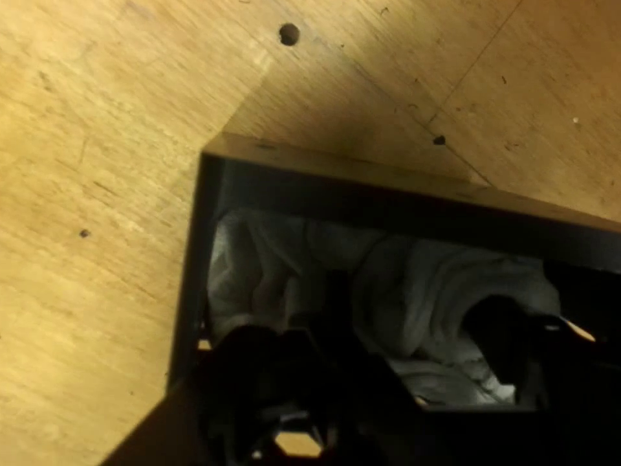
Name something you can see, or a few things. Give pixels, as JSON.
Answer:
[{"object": "white towel", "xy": [269, 259]}]

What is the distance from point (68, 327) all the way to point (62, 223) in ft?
0.171

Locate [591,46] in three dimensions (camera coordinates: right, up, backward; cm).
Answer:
(14.4, 9.6, -24.1)

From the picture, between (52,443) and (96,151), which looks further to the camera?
(52,443)

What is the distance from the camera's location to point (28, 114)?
211 mm

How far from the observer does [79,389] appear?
0.244 metres

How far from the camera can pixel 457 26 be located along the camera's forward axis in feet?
0.750

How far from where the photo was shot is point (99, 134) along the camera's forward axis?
217mm

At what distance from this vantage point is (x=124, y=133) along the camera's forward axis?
218 mm

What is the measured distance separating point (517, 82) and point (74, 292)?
244 millimetres

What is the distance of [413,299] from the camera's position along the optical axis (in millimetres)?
159

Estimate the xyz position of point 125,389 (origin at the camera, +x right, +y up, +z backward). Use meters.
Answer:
(-0.095, -0.081, -0.248)

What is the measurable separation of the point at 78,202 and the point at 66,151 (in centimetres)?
2.4

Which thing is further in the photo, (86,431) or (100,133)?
(86,431)

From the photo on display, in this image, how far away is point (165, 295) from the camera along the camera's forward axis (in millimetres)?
239

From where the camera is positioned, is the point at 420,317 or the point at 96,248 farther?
the point at 96,248

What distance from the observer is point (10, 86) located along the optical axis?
207 millimetres

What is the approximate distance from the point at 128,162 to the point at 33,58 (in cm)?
5.6
